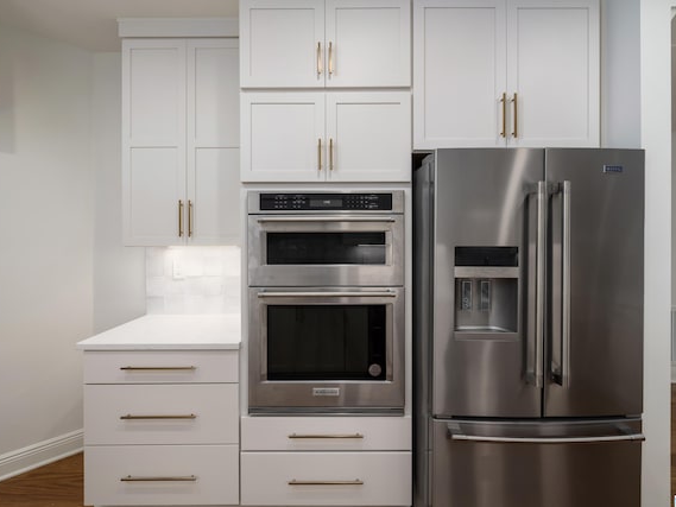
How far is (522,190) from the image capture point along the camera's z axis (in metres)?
1.71

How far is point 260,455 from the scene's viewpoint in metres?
1.91

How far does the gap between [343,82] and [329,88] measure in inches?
2.8

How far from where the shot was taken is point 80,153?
2.65m

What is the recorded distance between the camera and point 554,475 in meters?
1.72

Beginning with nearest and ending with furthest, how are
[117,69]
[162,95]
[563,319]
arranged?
[563,319]
[162,95]
[117,69]

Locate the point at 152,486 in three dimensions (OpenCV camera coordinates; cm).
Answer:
(-86, 108, 188)

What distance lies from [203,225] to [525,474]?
195 centimetres

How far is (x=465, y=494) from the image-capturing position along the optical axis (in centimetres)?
172

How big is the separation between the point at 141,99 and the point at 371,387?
1.95 m

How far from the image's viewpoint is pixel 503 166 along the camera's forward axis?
1709 mm

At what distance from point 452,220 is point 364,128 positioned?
24.2 inches

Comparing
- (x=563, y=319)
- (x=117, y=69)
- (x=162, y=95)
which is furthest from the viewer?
(x=117, y=69)

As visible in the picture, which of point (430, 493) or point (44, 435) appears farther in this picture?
point (44, 435)

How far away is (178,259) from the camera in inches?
104

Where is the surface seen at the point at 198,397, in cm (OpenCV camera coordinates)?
(-65, 67, 190)

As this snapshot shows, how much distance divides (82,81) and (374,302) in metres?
2.40

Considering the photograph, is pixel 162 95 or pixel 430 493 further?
pixel 162 95

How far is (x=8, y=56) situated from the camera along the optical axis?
7.80 feet

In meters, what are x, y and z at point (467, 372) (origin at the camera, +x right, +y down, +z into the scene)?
(0.54, 0.50, 1.74)

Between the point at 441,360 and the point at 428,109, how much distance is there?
1147mm

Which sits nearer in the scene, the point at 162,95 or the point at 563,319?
the point at 563,319

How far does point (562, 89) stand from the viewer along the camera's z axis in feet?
6.46
